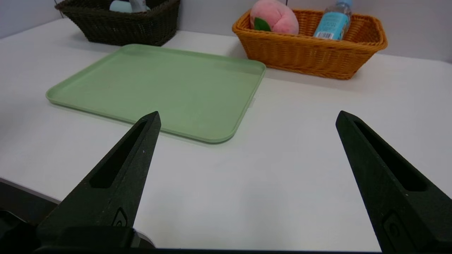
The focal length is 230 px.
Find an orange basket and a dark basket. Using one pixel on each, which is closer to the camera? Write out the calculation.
Orange basket: at (303, 54), depth ≈ 45.2 cm
Dark basket: at (108, 27), depth ≈ 57.2 cm
Compare the depths: 45.2 < 57.2
Closer: orange basket
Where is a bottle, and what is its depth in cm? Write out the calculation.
Position in the image: (333, 26)
Edge pixels: (324, 14), (349, 26)
Size in the image = √((349 - 324)² + (26 - 14)²) = 28 px
True size ≈ 5.7 cm
Distance = focal length · true size / size in the image = 230 · 5.7 / 28 = 46.8 cm
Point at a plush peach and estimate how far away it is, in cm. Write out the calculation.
Position in the image: (283, 21)
Edge pixels: (250, 13), (296, 18)
Size in the image = √((296 - 250)² + (18 - 13)²) = 46 px
True size ≈ 10.1 cm
Distance = focal length · true size / size in the image = 230 · 10.1 / 46 = 50.5 cm
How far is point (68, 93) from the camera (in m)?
0.448
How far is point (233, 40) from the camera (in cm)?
63.6
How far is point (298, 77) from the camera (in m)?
0.485
